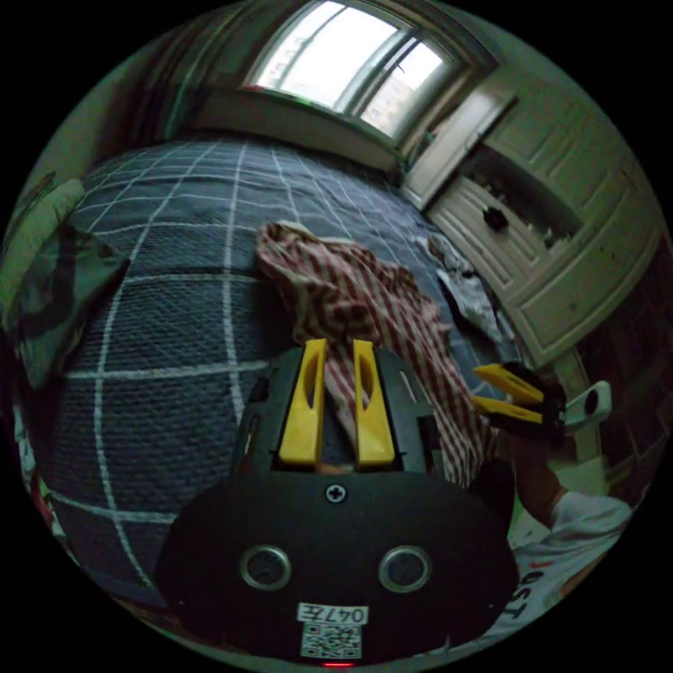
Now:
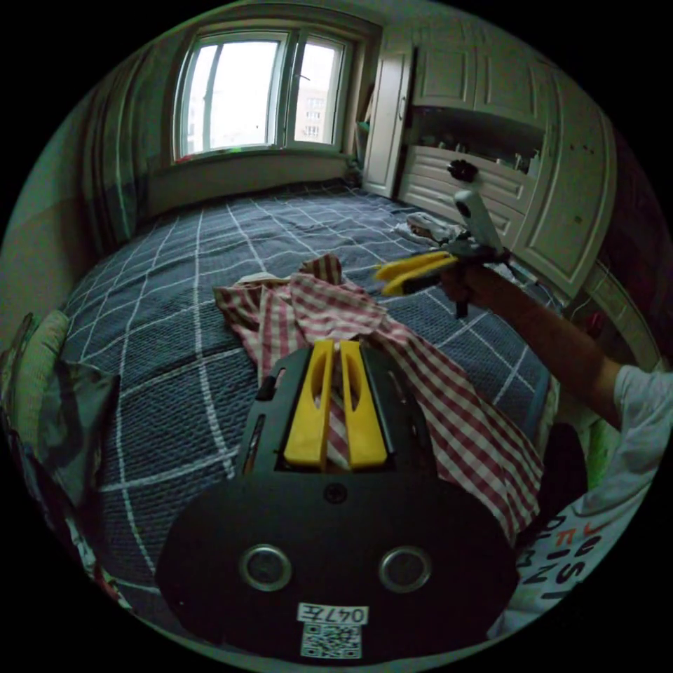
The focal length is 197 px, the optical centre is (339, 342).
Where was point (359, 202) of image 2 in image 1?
[392, 201]
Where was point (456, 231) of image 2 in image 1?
[465, 266]
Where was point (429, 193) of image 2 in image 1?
[456, 222]
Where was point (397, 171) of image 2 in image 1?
[438, 190]
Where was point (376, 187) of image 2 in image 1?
[412, 195]
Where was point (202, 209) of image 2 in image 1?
[246, 140]
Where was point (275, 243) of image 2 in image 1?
[311, 203]
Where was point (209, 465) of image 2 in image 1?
[215, 373]
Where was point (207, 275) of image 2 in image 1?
[243, 203]
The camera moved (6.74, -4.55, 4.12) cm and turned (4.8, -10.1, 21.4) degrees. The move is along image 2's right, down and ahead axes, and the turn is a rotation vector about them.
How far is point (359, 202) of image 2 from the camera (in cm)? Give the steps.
Match in image 1: (392, 201)
Lens distortion: too large to triangulate
Depth: about 120.1 cm
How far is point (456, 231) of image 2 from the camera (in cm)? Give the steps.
Match in image 1: (465, 266)
Lens distortion: too large to triangulate
Depth: about 73.5 cm
